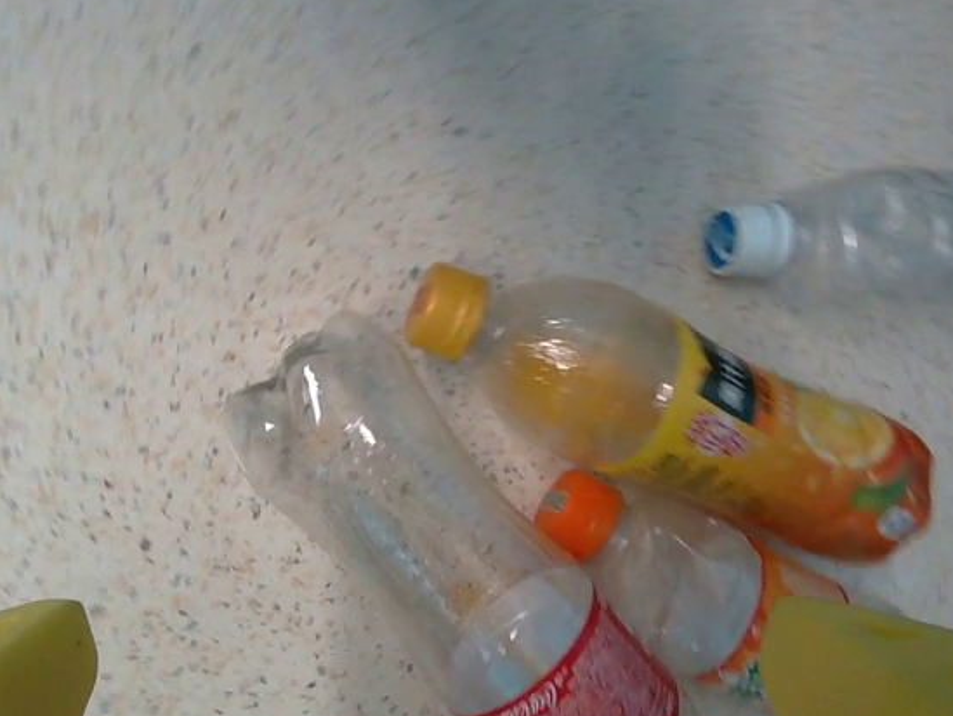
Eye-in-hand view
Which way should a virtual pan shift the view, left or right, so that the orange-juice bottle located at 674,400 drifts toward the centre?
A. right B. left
A
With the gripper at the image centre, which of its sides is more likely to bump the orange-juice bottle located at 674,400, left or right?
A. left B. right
B
